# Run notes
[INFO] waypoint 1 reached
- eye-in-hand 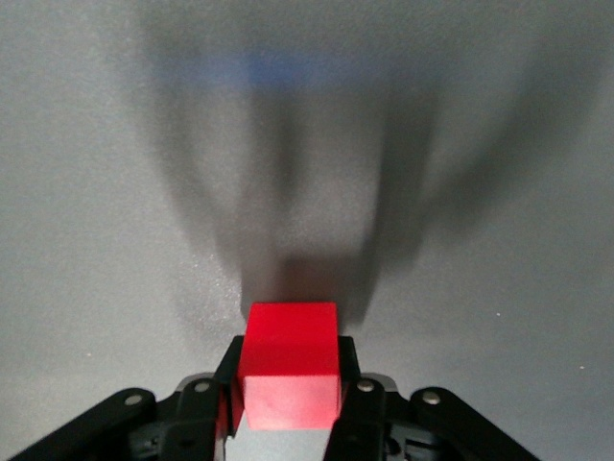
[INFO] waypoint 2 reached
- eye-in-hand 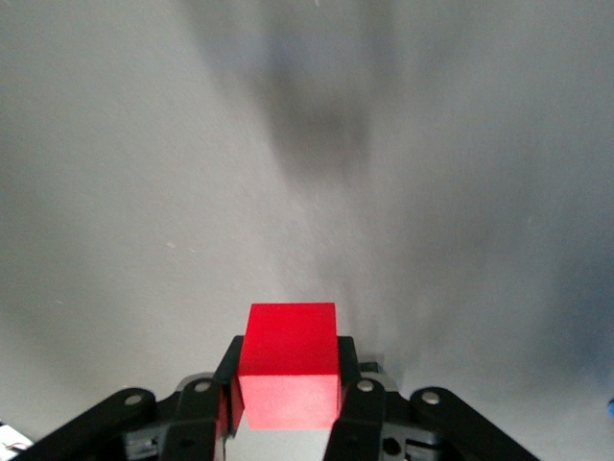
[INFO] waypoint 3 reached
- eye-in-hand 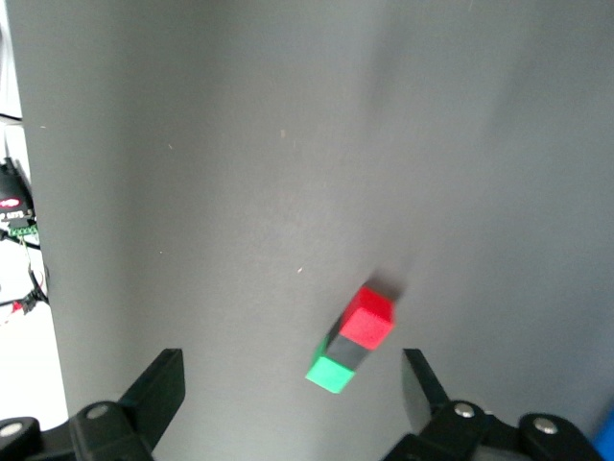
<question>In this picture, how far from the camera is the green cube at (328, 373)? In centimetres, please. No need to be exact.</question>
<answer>36 cm.</answer>
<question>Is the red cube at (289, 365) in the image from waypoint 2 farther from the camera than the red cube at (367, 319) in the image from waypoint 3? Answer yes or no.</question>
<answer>No.</answer>
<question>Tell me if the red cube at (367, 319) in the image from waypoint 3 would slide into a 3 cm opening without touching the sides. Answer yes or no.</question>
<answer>No.</answer>
